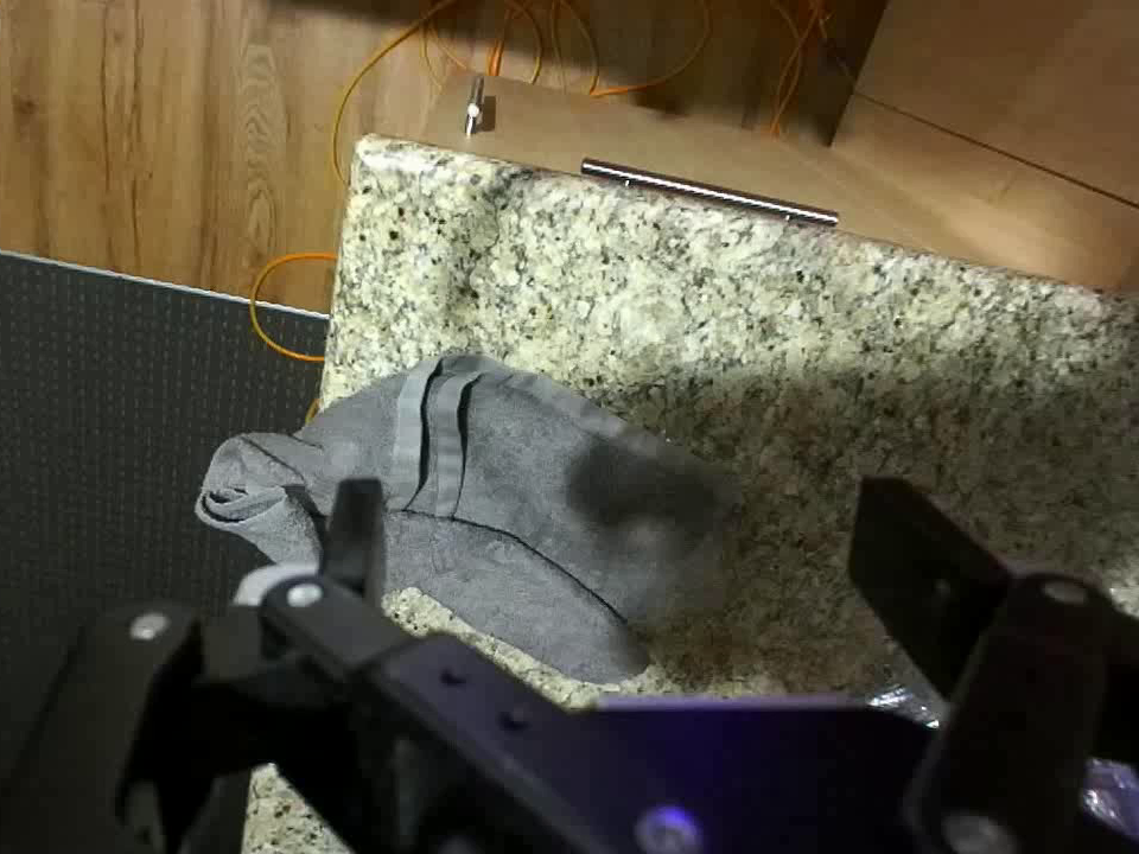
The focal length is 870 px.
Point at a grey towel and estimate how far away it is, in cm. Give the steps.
Location: (559, 514)
Edge pixels: (305, 428), (722, 591)
Apparent size = sqrt((722 - 305)^2 + (591 - 428)^2) = 448 px
Physical size: about 36.8 cm
Distance = focal length * physical size / apparent size = 870 * 36.8 / 448 = 71.5 cm
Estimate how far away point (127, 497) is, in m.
1.712
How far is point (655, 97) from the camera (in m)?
1.410
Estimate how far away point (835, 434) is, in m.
0.661
